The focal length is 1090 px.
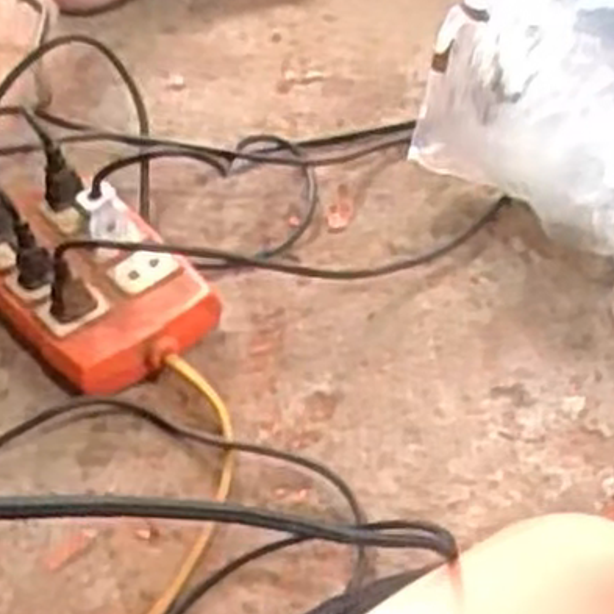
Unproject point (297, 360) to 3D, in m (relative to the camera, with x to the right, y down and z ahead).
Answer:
(-0.005, 0.036, 0.726)

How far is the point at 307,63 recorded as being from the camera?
0.949 meters

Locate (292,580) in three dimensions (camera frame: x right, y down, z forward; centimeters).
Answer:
(-0.8, 15.6, 61.9)

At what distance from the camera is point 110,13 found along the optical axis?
100.6 cm

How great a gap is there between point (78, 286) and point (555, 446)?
12.23 inches

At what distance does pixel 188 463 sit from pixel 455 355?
0.608 ft

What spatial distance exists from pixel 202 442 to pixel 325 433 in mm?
75

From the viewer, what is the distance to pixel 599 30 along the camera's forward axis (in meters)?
0.750

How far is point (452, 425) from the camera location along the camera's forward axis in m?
0.676

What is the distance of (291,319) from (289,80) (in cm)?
26.6

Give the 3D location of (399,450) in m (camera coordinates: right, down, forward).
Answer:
(0.057, 0.090, 0.670)

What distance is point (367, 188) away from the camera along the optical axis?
836mm

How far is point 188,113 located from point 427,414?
0.356m

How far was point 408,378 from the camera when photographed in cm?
70.7

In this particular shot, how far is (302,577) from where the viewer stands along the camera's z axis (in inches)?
24.39

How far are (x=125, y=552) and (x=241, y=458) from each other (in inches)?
3.38

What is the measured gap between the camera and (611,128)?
72.3cm

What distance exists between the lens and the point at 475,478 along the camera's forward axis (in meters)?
0.651
